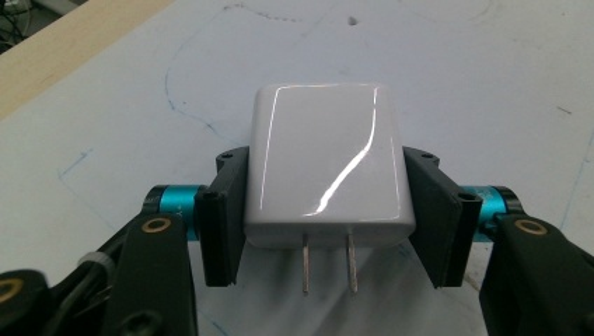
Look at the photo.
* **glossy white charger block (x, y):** [325, 164]
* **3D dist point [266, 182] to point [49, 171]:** 0.101 m
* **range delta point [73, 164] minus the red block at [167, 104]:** can't see any red block
